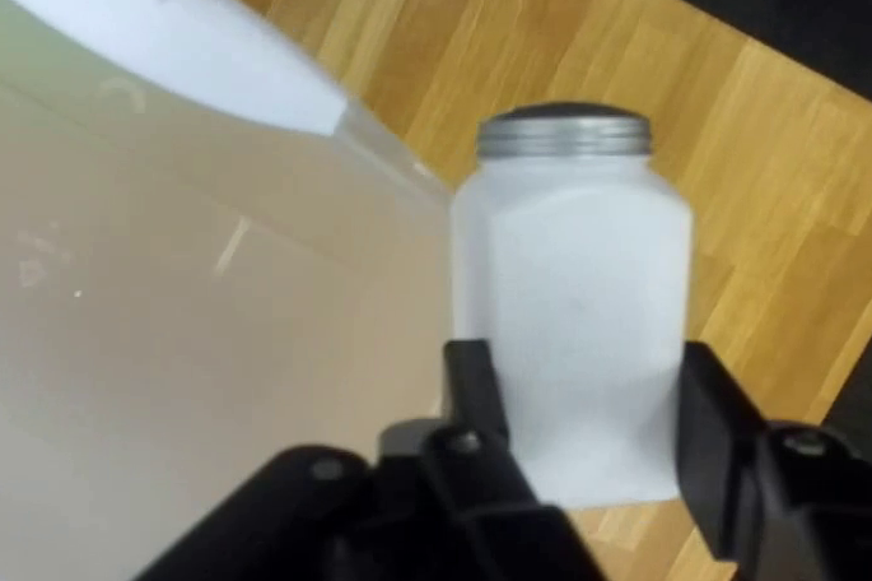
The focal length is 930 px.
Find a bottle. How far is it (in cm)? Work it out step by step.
Location: (574, 275)
Opposite edges: (453, 307), (688, 307)
Size in the image = 688 - 453 = 235 px
Real size ≈ 4.0 cm
Distance from the camera = focal length * real size / size in the image = 930 * 4.0 / 235 = 15.8 cm
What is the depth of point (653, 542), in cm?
55.1
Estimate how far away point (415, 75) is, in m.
0.45
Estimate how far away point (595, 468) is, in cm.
15.9
